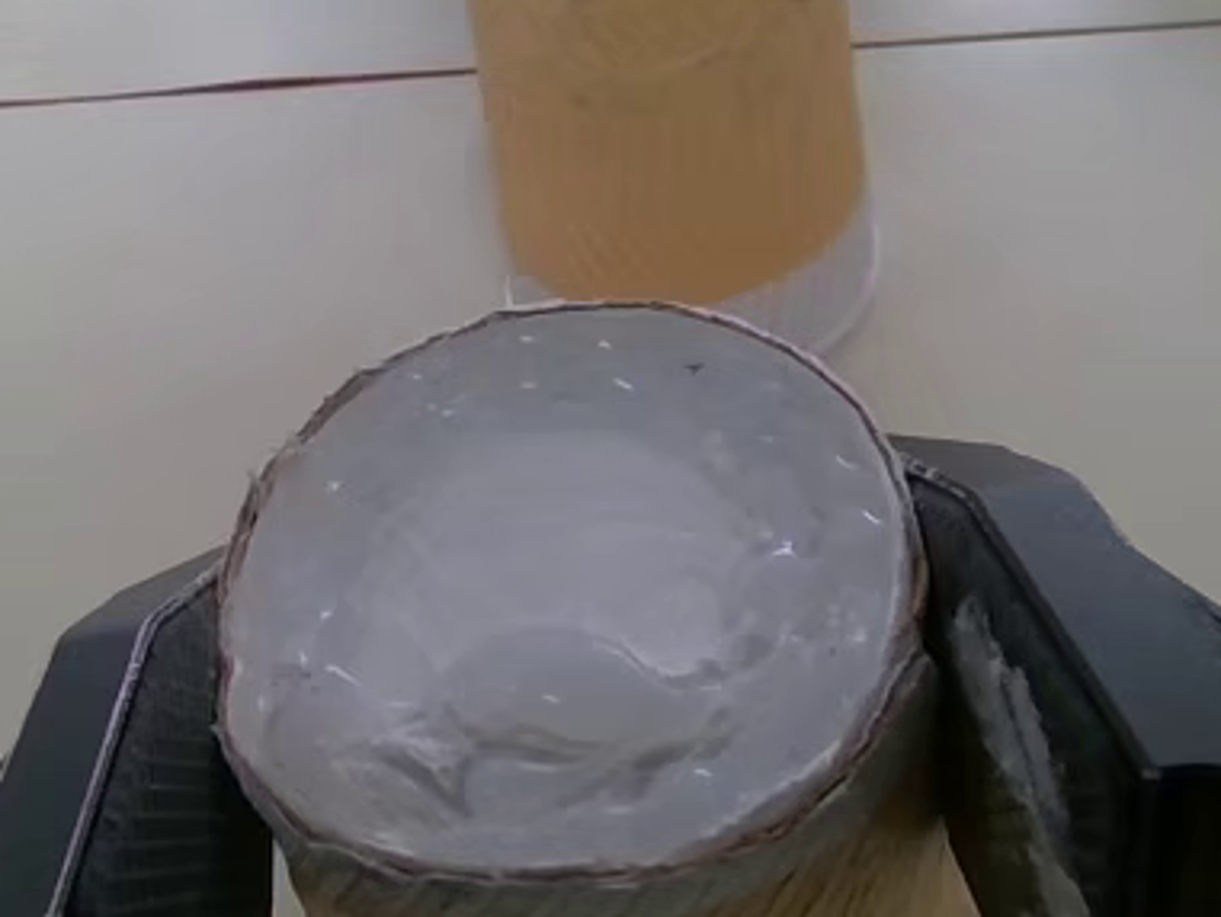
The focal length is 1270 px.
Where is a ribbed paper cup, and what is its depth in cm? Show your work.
Location: (581, 687)
Edge pixels: (243, 777), (926, 667)
Size in the image = √((926 − 243)² + (777 − 667)²) = 692 px
Real size ≈ 4.1 cm
Distance = focal length × real size / size in the image = 1270 × 4.1 / 692 = 7.5 cm
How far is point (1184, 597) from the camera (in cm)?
6.7
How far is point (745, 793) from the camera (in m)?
0.07
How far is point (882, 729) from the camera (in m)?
0.07
